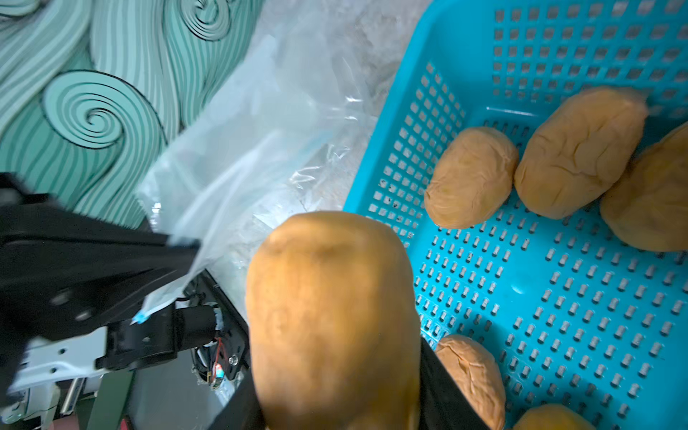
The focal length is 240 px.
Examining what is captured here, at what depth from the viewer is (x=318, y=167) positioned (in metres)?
0.38

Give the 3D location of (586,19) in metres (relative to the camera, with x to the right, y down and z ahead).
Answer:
(0.155, -0.119, 0.158)

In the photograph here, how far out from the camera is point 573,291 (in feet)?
0.64

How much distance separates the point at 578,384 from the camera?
184 millimetres

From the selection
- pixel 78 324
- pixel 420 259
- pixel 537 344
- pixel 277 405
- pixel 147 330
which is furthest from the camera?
pixel 147 330

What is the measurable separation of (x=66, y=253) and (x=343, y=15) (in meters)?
0.45

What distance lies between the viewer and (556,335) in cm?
19.5

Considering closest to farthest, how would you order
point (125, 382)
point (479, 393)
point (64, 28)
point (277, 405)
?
point (277, 405) → point (479, 393) → point (64, 28) → point (125, 382)

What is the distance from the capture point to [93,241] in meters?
0.12

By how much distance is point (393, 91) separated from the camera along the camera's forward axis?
20.4cm

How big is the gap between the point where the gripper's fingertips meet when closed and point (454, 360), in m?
0.14

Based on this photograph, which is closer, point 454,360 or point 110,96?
point 454,360

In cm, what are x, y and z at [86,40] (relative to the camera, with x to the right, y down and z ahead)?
(-46.9, -28.4, 42.6)

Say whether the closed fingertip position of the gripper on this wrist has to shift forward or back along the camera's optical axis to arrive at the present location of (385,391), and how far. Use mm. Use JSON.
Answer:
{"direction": "back", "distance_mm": 29}

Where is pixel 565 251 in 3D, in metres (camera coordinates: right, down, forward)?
(0.179, 0.030, 0.201)

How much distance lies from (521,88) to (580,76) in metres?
0.04

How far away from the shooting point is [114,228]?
0.13 meters

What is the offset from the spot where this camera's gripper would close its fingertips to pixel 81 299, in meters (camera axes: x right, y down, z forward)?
(-0.155, -0.004, 0.043)

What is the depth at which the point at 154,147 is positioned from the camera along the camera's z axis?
54.6 cm

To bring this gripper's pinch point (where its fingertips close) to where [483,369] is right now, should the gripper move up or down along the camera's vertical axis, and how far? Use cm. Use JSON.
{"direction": "down", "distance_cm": 6.1}

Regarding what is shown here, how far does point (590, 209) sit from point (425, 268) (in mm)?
144

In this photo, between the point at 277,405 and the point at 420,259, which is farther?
the point at 420,259

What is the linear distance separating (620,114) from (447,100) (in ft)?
0.40

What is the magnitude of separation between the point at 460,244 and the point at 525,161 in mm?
90

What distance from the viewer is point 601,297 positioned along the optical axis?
0.19 meters

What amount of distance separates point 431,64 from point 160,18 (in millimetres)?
585

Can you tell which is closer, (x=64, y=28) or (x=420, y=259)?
(x=420, y=259)
